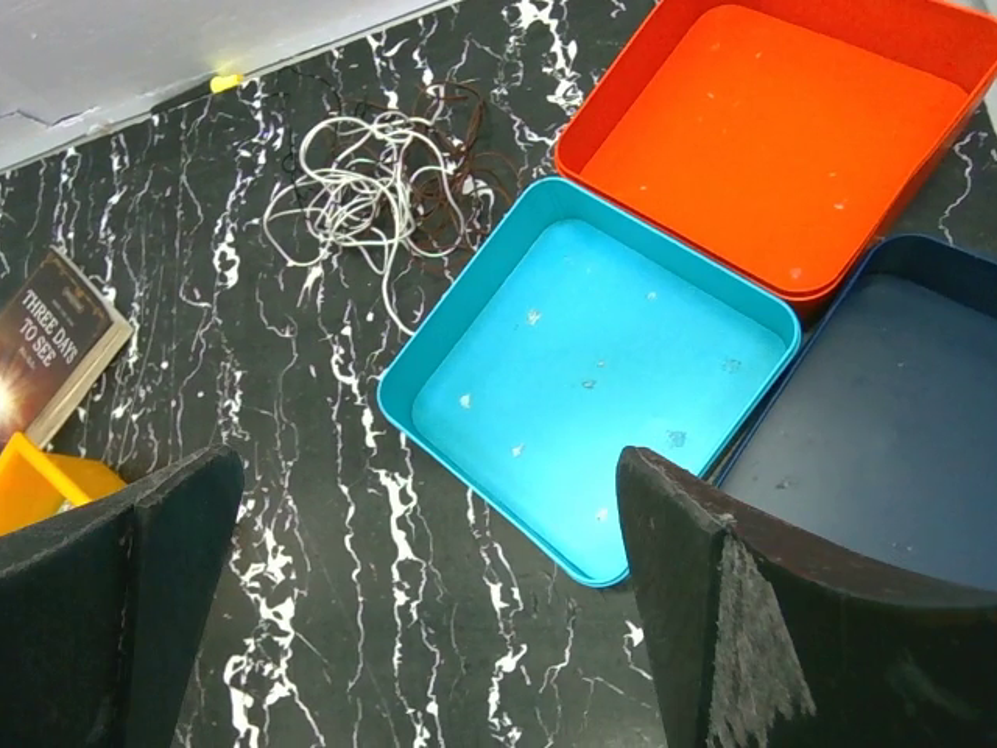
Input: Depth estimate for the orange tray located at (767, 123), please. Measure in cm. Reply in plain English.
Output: The picture puts the orange tray located at (767, 123) at a depth of 43.5 cm.
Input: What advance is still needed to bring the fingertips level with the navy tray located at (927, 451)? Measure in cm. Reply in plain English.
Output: Along the tool axis, the navy tray located at (927, 451) sits beyond the tool tip by 11.7 cm.
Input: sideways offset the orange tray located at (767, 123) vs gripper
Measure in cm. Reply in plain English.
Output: The left/right gap between the gripper fingers and the orange tray located at (767, 123) measures 21.2 cm to the right.
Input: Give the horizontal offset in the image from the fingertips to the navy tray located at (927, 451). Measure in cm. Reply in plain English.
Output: Relative to the jaws, the side-to-side position of the navy tray located at (927, 451) is 26.2 cm to the right.
